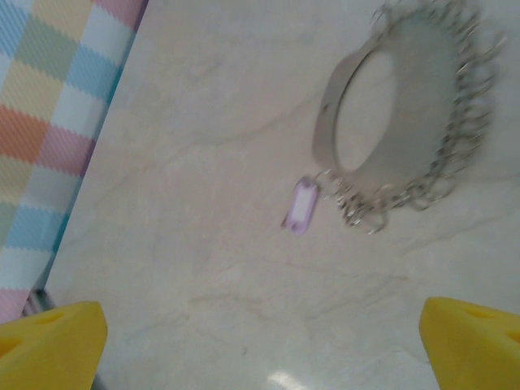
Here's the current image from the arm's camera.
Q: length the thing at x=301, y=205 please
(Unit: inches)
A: Roughly 2.1 inches
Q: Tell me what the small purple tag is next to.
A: the silver metal band with small rings
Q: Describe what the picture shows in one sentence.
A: A blurry view past two yellow gripper fingers shows a pale marbled surface with a silver band edged with small metal rings, a small purple tag and a colourful checked cloth at the left.
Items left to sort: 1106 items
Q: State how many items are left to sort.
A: 1106 items
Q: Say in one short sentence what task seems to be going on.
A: A gripper seems to be approaching a metal ring with small hooks or rings around it, perhaps to pick it up.
